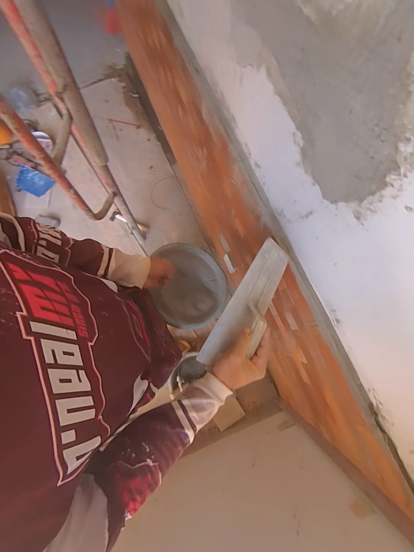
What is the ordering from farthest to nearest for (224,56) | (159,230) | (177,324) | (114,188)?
(159,230), (114,188), (177,324), (224,56)

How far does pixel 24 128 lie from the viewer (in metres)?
0.444

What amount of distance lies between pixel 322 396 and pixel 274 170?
64.6 centimetres

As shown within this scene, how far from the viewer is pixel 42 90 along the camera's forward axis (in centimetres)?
180.2

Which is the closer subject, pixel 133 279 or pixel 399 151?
pixel 399 151

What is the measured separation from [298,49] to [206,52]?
0.454 m

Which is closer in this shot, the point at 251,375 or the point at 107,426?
the point at 107,426

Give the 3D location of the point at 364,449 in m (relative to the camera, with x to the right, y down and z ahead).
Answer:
(0.372, 0.409, 0.563)

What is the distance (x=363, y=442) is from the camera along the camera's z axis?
547 millimetres

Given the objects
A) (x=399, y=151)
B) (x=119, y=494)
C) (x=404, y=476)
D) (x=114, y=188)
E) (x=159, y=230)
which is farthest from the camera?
(x=159, y=230)

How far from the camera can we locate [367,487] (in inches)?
23.03

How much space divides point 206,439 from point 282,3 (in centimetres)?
151.2

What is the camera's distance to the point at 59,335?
0.801 feet

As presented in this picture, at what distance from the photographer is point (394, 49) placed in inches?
9.19

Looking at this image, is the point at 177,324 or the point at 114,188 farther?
the point at 114,188

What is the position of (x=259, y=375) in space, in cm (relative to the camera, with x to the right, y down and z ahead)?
(9.3, 17.5, 42.0)

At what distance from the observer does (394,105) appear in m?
0.250

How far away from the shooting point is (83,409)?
24.0 cm

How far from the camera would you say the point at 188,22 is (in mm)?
671

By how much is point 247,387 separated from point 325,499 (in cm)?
71.5

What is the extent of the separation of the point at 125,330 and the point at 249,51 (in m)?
0.570

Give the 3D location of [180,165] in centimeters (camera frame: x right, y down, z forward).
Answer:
(-17.6, -73.8, 159.5)

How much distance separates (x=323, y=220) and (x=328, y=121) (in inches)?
6.19
